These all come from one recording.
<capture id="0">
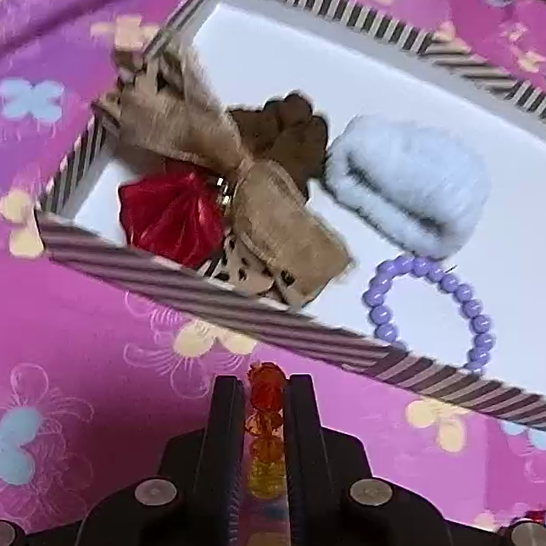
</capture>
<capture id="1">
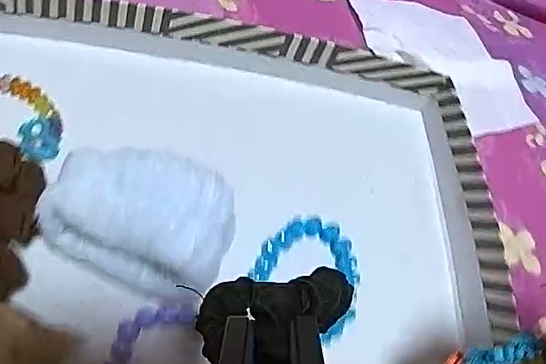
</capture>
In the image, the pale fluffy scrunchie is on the left.
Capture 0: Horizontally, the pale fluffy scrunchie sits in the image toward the right.
